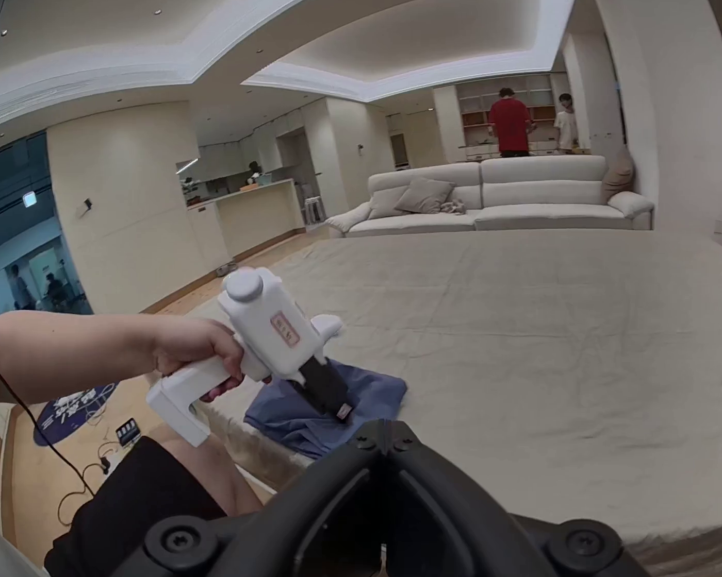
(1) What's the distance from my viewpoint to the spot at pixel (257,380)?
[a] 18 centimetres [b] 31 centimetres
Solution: b
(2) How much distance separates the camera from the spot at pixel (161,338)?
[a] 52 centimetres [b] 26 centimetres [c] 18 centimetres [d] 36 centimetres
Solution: b
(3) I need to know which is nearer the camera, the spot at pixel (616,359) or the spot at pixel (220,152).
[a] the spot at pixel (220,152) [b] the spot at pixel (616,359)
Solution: b
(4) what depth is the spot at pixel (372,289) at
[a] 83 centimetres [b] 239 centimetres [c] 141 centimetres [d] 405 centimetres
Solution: a
